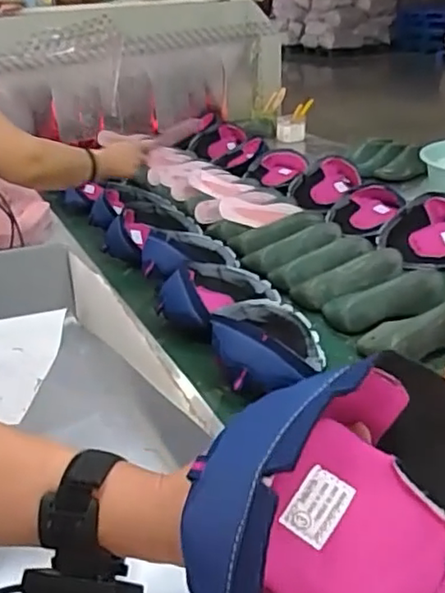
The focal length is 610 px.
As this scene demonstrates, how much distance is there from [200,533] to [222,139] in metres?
1.929

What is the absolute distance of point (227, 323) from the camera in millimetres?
892

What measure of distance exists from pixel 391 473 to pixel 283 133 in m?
2.074

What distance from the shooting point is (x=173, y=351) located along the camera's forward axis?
100.4 cm

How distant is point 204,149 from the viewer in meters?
2.068

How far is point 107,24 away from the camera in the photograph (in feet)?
6.539

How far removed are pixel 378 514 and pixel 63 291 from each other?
795 millimetres

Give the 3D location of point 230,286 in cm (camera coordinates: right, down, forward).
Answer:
(1.1, -2.1, 111.6)

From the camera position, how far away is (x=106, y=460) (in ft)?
1.189

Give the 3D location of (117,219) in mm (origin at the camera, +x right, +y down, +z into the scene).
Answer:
(-236, -176, 1351)

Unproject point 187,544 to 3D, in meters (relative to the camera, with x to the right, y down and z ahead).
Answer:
(-0.018, 0.117, 0.296)

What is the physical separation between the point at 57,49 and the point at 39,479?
188.9cm

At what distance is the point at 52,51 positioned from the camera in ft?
6.390

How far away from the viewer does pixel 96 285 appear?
95.3 cm

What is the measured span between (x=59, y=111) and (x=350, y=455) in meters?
2.077

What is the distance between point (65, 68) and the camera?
2.007 m

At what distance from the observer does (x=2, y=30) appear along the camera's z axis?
186.1 centimetres
